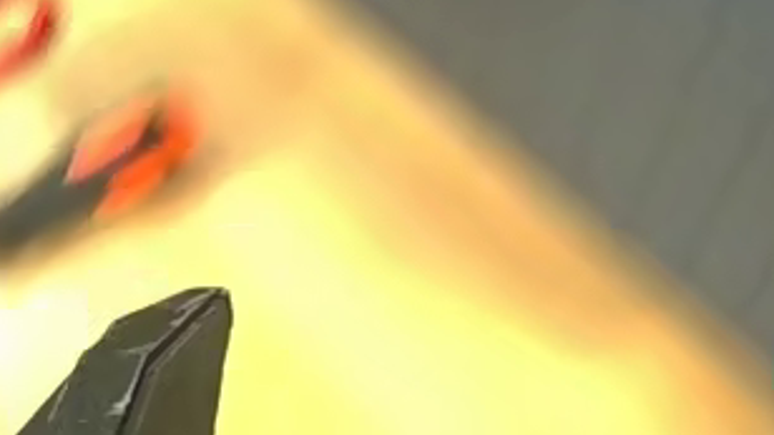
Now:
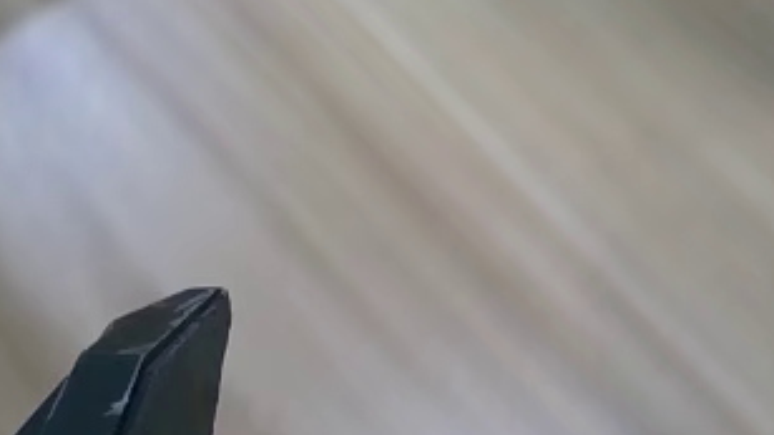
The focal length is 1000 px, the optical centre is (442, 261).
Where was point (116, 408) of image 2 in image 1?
on the gripper
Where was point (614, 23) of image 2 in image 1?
[464, 289]
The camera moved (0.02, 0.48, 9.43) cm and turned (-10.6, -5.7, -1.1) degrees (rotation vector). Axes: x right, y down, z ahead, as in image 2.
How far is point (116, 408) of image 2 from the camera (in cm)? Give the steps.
Match in image 1: it moves with the camera, so can't triangulate
Estimated depth ≈ 9.8 cm
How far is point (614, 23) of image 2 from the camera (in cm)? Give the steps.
Match in image 1: (464, 289)
Lens distortion: small
Without the rotation = (464, 289) rotated by (10.6, 5.7, 1.1) degrees = (566, 103)
Parallax in y = 103 - 23 = 80 px
Pixels from centre = 103 - 261 = -158 px
Depth = (focal length × move down - pixels from centre × move ahead) / parallax = (1000 × 0.48 - (-158) × 9.43) / 80 = (480 - (-1489.94)) / 80 = 1969.94 / 80 = 24.6 cm
